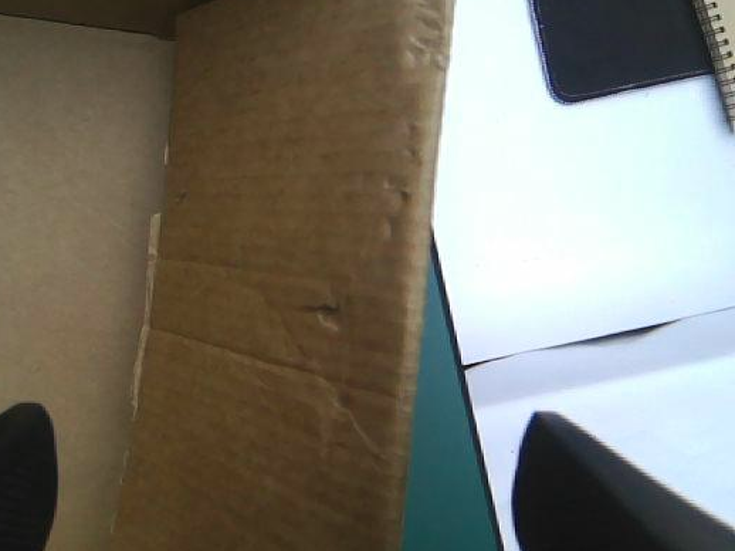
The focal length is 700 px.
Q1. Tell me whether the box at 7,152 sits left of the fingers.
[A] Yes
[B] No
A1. A

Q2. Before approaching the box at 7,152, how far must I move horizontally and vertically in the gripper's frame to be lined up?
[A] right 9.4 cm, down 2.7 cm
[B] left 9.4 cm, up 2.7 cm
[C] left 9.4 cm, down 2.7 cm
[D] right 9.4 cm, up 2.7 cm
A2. B

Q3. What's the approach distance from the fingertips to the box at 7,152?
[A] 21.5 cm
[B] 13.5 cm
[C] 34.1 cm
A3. B

